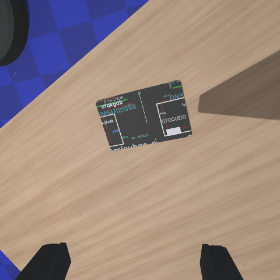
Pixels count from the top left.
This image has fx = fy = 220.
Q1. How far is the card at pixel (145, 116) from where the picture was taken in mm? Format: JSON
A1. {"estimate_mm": 215}

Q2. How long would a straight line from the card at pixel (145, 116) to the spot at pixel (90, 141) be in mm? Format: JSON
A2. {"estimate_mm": 67}

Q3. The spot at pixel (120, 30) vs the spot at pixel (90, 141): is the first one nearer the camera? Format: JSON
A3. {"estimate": true}

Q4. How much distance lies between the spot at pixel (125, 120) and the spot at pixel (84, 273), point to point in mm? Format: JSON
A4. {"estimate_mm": 227}

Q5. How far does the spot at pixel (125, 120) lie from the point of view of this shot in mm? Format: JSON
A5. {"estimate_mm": 221}

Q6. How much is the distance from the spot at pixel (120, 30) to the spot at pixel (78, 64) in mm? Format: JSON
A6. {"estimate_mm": 52}

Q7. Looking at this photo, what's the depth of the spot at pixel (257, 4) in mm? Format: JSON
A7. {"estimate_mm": 165}

